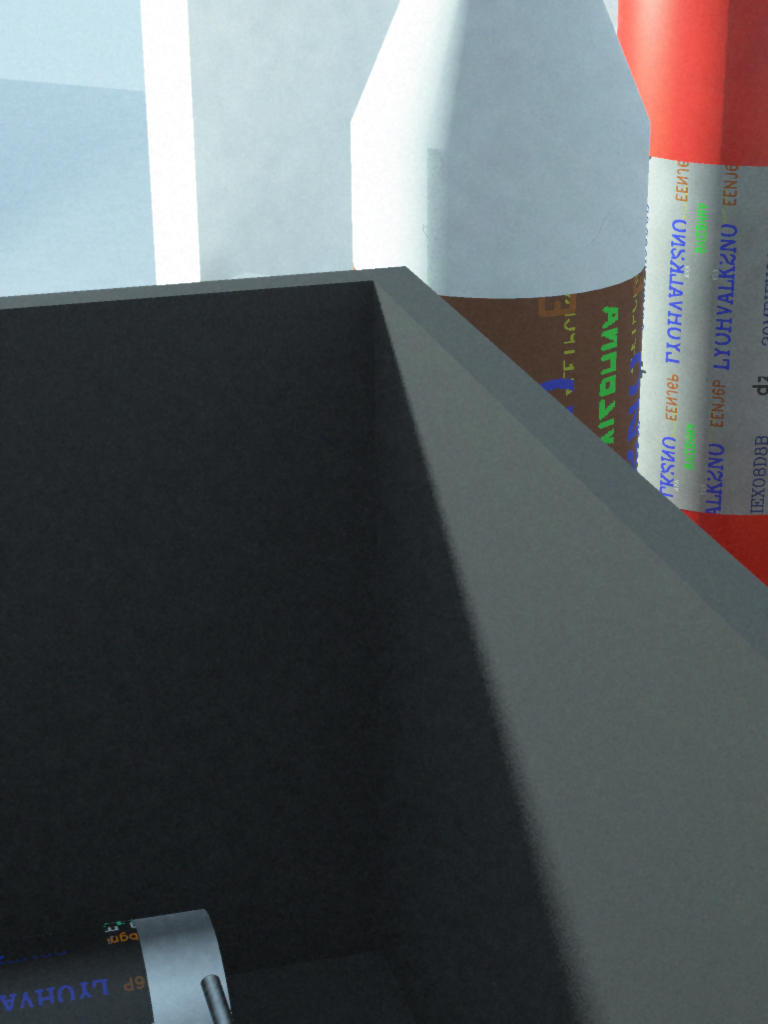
Am I right that the point at (474, 932) is closer to the camera than the point at (334, 694), or not? Return a boolean. -> true
how far is it the point at (334, 694) to the point at (444, 245)
Report lengths in mm. Roughly is fine. -> 112 millimeters
Work out how far the point at (444, 245) is from the camera's viewpoint. Report lengths in mm. Roughly is fine. -> 456 millimeters
What's the camera depth reading for the point at (551, 182), in mm? Roughly is fine. -> 448 millimeters
